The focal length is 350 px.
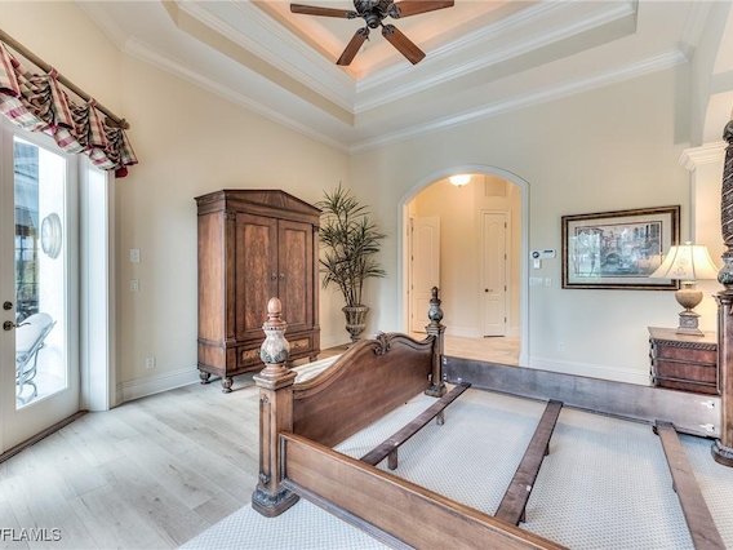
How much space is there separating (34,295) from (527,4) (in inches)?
195

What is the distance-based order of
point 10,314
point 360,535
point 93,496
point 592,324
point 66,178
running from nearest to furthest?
point 360,535 < point 93,496 < point 10,314 < point 66,178 < point 592,324

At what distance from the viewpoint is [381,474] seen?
1.32m

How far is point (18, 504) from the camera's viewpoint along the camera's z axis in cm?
192

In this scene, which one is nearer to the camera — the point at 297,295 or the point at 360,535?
the point at 360,535

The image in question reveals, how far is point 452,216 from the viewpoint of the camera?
22.5ft

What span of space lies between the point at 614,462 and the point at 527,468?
30.0 inches

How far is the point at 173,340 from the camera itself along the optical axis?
12.2ft

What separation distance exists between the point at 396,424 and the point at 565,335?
2604 mm

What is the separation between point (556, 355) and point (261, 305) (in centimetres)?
349

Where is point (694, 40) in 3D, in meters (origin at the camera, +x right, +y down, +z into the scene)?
(3.03, -2.15, 3.03)

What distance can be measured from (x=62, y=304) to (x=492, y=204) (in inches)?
249

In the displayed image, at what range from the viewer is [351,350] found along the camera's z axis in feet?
7.34

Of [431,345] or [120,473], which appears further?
[431,345]

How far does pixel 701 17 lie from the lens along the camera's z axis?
9.06 feet

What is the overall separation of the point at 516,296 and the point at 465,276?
3.48 ft

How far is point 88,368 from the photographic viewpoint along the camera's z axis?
3.13 metres

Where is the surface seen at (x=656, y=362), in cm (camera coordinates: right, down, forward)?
(207, 62, 237)

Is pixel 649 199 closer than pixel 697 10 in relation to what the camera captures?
No

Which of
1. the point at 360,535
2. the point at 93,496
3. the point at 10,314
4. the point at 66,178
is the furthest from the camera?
the point at 66,178

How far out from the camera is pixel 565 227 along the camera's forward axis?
3.98 m

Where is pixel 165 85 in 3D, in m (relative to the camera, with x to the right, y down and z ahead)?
(-2.02, -1.92, 3.65)

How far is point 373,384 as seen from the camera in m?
2.37
